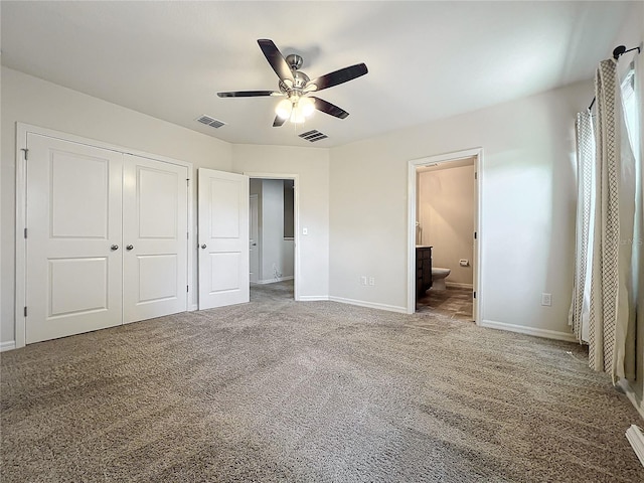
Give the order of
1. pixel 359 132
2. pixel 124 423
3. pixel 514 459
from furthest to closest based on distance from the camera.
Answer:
1. pixel 359 132
2. pixel 124 423
3. pixel 514 459

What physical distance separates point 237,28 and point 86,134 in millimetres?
2238

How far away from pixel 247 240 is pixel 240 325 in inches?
61.3

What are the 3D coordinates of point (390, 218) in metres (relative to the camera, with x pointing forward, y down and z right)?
(4.00, -0.33, 1.00)

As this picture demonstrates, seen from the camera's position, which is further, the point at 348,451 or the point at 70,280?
the point at 70,280

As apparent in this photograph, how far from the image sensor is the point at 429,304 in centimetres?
437

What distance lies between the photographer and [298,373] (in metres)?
2.04

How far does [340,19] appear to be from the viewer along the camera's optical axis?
186 cm

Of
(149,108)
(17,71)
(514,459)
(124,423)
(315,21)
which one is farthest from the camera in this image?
(149,108)

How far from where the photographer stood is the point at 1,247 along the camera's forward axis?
2.48 metres

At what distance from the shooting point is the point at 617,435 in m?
1.39

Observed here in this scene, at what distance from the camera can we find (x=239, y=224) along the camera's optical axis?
172 inches

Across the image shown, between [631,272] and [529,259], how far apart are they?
4.53 feet

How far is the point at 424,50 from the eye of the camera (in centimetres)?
218

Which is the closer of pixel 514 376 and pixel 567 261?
pixel 514 376

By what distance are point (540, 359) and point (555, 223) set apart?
1404 millimetres

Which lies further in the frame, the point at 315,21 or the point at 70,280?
the point at 70,280

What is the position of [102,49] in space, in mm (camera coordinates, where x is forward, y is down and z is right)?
(2219, -1551, -1779)

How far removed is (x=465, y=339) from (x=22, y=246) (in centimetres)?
439

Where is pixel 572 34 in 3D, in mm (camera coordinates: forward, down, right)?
(2014, -1518, 1836)

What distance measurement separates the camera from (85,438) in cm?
136

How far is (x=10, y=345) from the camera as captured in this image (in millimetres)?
2500

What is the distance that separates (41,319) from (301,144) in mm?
3801
